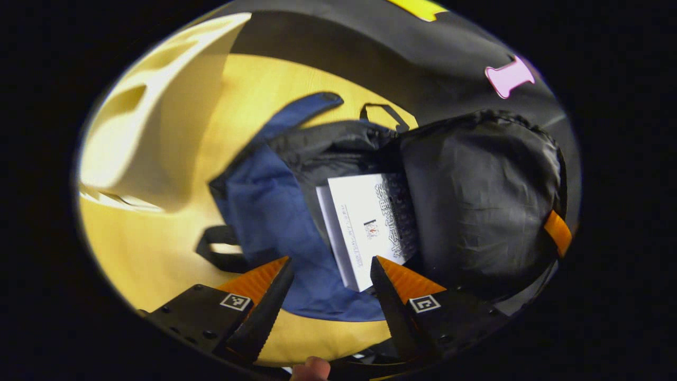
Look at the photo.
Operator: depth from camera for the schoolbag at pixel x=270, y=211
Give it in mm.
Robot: 180
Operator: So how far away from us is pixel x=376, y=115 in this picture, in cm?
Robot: 37.5
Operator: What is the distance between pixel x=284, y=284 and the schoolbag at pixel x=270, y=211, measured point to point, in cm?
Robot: 9.8
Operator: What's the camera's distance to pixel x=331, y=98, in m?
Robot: 0.292
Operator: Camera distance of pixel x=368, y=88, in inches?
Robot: 15.9
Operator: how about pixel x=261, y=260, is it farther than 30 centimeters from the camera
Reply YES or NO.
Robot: NO
